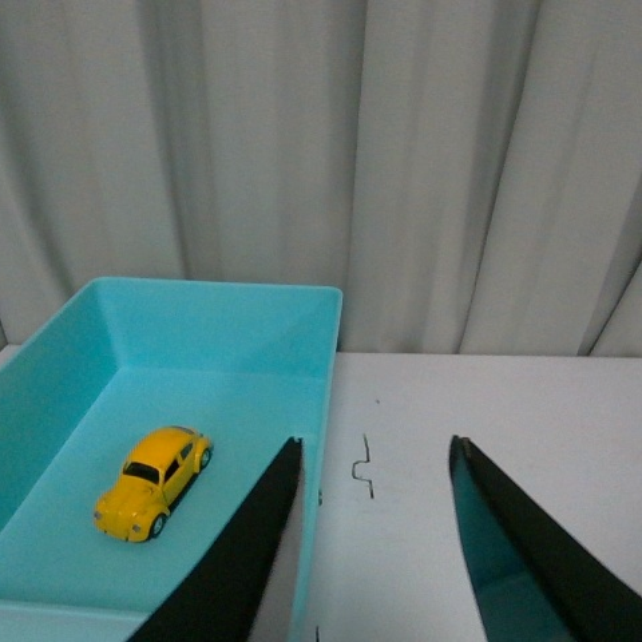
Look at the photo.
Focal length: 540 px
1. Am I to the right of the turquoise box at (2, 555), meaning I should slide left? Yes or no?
yes
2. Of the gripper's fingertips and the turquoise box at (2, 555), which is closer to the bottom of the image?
the turquoise box at (2, 555)
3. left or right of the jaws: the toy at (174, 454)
left
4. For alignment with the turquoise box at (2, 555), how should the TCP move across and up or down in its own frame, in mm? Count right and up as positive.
-230, -251
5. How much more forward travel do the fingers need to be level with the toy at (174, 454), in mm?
220
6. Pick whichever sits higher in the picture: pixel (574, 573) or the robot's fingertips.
the robot's fingertips
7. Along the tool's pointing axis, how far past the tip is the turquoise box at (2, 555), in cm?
16.2
